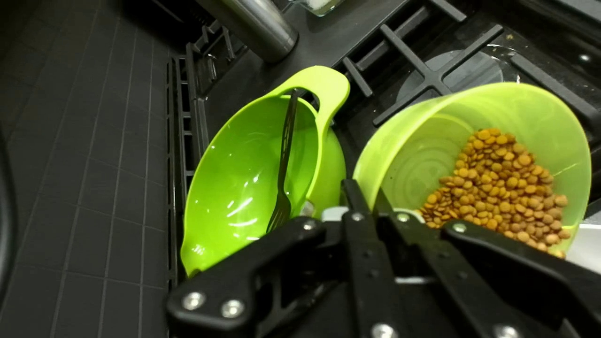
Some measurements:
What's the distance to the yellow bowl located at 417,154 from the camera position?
Approx. 8.2 inches

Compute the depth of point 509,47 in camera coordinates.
Approx. 15.1 inches

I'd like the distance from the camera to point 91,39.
Approx. 26.9 inches

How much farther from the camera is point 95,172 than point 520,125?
Approx. 12.6 inches

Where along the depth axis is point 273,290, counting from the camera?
Approx. 4.0 inches

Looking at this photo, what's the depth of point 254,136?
Approx. 15.5 inches

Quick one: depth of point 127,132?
Approx. 24.0 inches

